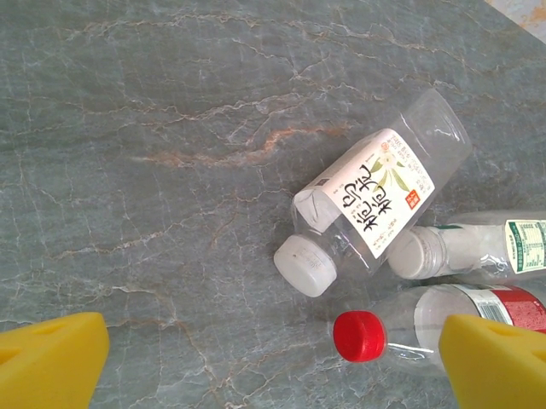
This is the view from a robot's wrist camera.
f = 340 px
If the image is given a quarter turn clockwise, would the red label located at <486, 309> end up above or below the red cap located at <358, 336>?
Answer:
Below
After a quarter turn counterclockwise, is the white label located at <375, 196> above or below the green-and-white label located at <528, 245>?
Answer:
Below
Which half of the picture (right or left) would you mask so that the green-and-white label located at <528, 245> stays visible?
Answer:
Left
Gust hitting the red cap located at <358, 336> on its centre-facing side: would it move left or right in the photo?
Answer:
Right
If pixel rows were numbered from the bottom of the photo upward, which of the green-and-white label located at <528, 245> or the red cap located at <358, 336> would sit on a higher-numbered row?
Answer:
The green-and-white label
